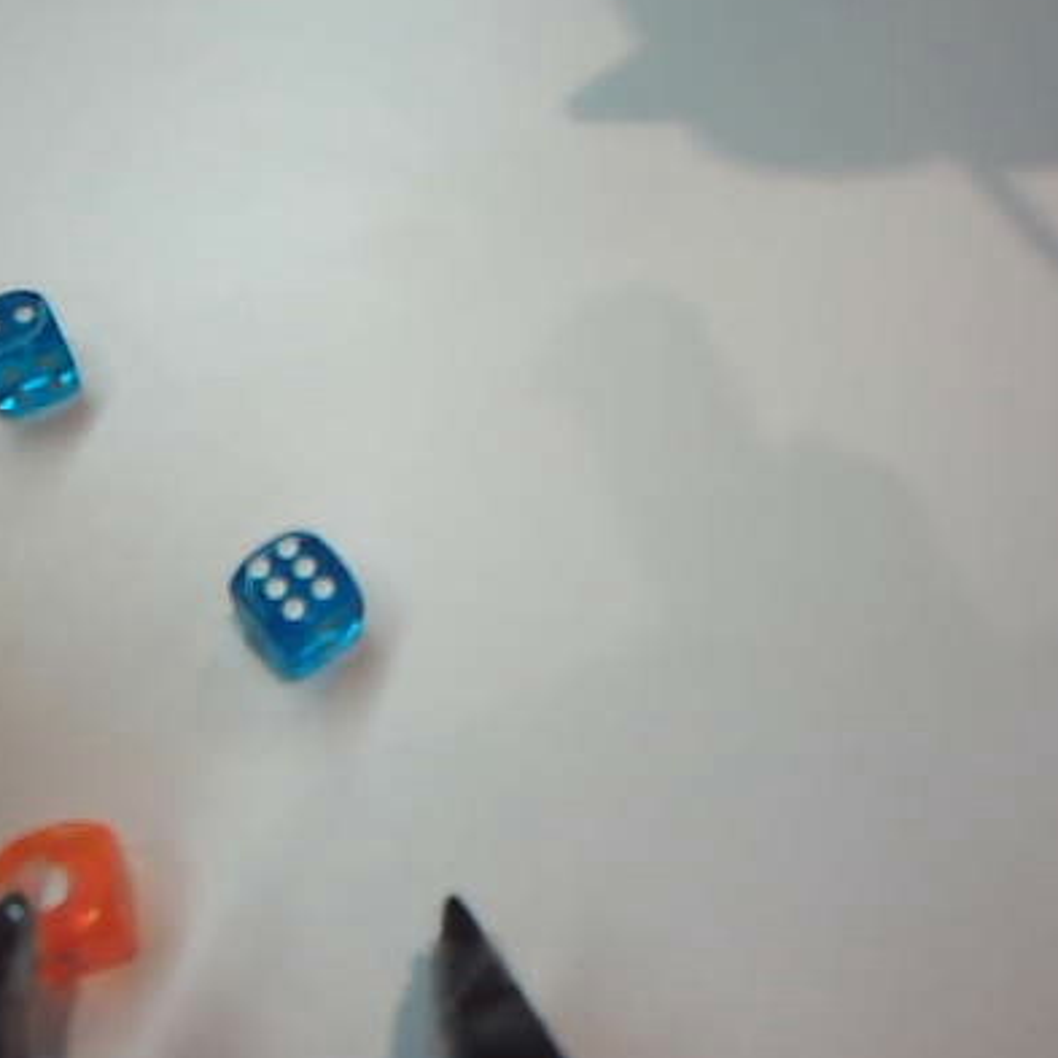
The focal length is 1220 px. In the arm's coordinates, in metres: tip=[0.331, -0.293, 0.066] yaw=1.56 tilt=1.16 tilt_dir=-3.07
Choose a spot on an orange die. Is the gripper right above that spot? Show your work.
Orange die: at (71, 897)
Where the gripper would land: (300, 1033)
Offset right in the image ≈ -0.020 m
Offset up in the image ≈ 0.009 m
Image right, in the arm's axes = (cos(yaw), sin(yaw)) = (cos(1.56), sin(1.56)) = (0.011, 1.000)
Image up, in the arm's axes = (-sin(yaw), cos(yaw)) = (-1.000, 0.011)
Move = offset right × image right + offset up × image up = -0.020 × (0.011, 1.000) + 0.009 × (-1.000, 0.011) = (-0.009, -0.020) m
Target = tip + move = (0.331, -0.293) + (-0.009, -0.020) = (0.322, -0.313) m
Length of the move = √((-0.009)² + (-0.020)²) = 0.022 m
Lined up (within 0.02 m)? 0.022 ≥ 0.02, so no
